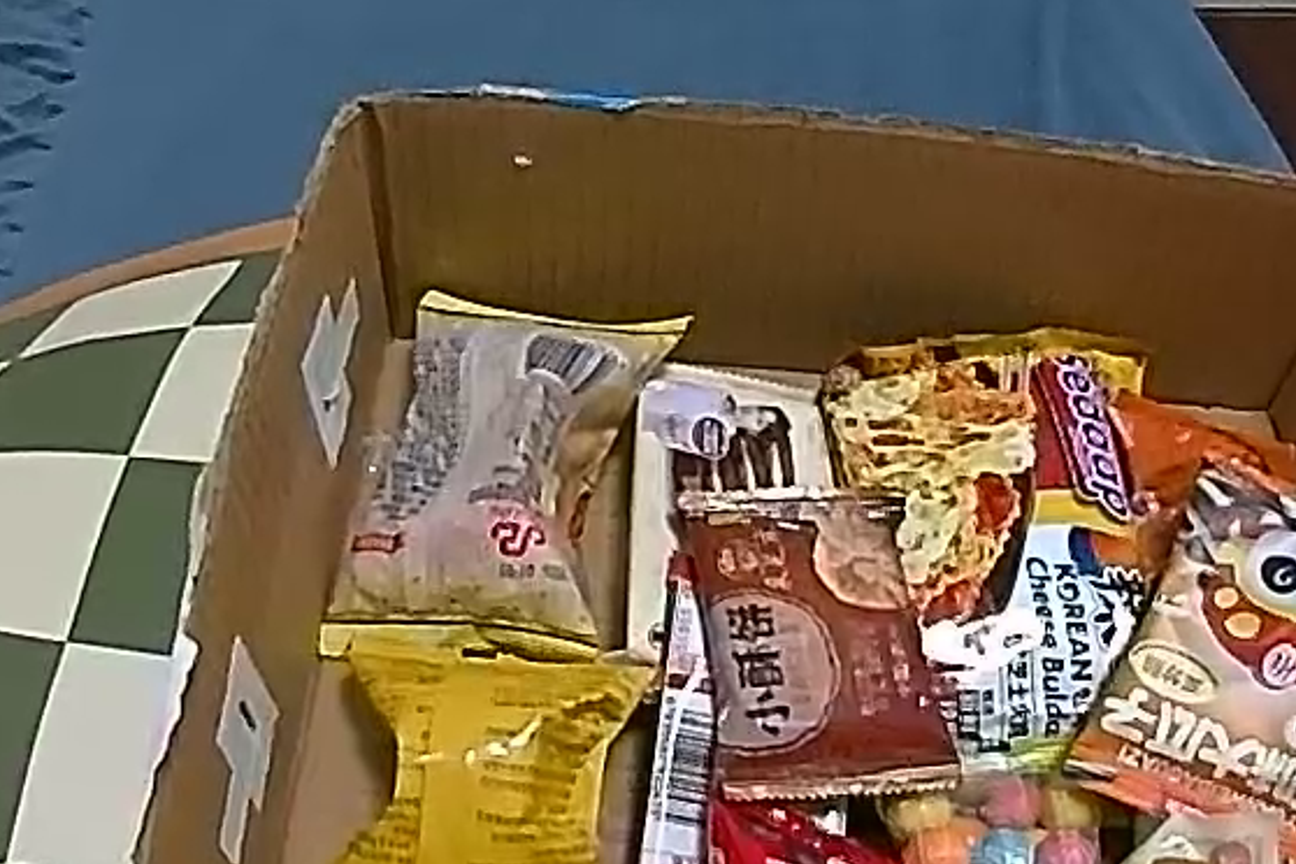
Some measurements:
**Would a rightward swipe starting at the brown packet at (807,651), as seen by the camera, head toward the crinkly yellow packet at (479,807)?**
No.

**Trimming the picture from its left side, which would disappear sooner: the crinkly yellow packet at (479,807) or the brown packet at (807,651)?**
The crinkly yellow packet.

